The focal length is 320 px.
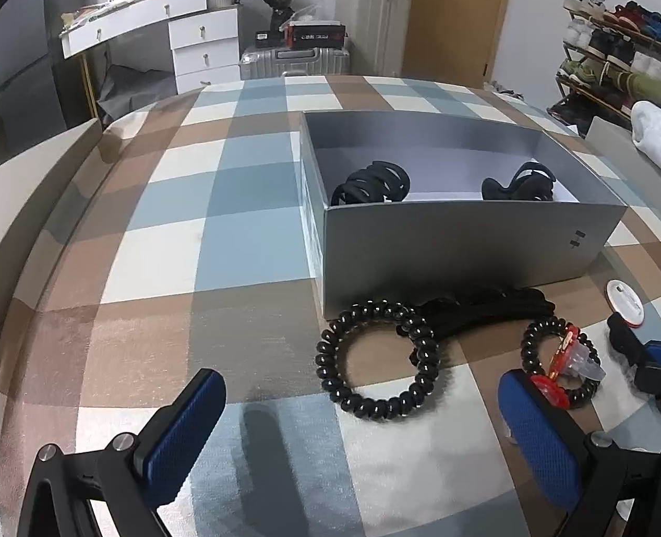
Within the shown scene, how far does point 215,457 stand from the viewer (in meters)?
0.105

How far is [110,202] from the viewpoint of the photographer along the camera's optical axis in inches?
8.71

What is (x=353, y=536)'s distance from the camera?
86 mm

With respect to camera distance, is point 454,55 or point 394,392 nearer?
point 394,392

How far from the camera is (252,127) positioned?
0.307m

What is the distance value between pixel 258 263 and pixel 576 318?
193 millimetres

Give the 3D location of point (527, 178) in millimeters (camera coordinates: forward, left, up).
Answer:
(174, -125, 60)

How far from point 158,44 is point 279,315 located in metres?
2.153

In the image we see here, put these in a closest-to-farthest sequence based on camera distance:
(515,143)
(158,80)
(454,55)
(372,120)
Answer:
1. (372,120)
2. (515,143)
3. (158,80)
4. (454,55)

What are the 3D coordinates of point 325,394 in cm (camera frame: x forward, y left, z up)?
(12.6, 0.3, -5.2)

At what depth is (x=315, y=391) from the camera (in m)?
0.127

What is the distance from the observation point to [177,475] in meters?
0.066

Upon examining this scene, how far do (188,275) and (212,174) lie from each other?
110 millimetres

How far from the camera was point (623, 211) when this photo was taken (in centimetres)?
13.0

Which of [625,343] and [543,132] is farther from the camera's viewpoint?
[543,132]

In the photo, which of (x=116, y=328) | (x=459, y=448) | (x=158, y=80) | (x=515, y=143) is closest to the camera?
(x=459, y=448)

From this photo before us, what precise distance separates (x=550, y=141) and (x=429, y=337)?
0.183 meters

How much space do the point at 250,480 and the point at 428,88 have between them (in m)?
0.540

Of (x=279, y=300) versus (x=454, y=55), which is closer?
(x=279, y=300)

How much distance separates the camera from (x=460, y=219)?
4.59 inches

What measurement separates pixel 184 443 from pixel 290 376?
6.2 centimetres

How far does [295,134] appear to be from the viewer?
29.2 cm

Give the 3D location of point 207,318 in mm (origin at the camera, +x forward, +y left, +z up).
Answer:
(151, 61, -24)
